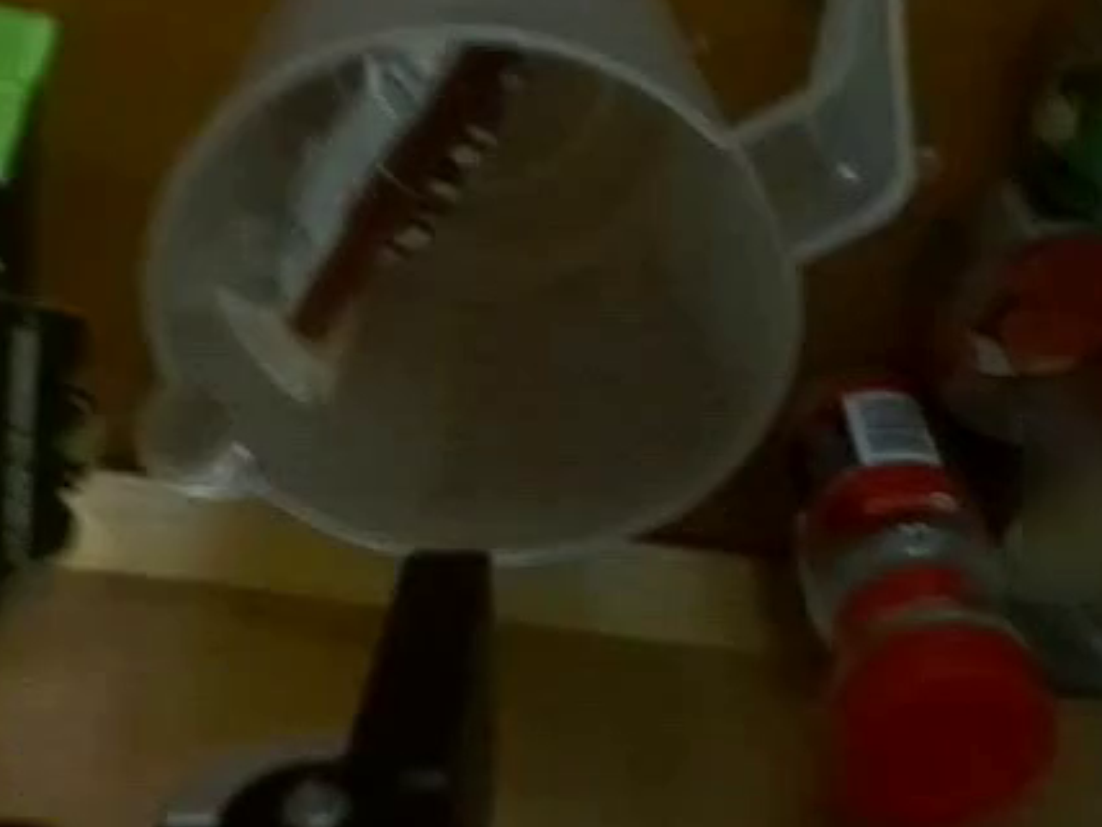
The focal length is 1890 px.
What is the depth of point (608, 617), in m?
0.537
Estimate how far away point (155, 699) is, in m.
0.470
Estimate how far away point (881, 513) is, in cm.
49.1
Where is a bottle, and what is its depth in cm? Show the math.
Location: (933, 702)
Edge pixels: (811, 620), (999, 589)
Apparent size = √((999 - 811)² + (620 - 589)²) = 191 px
Actual size ≈ 4.9 cm
Distance = focal length · actual size / apparent size = 1890 · 4.9 / 191 = 48.5 cm
